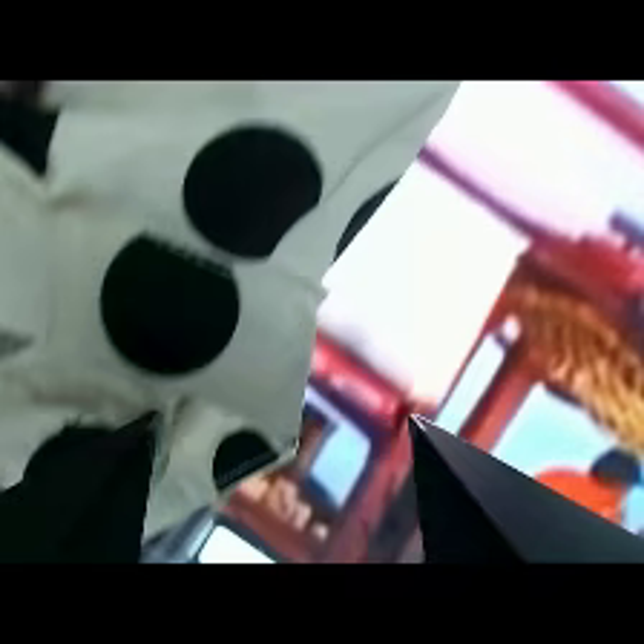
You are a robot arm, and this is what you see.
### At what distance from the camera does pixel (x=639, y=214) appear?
Around 0.144 meters.

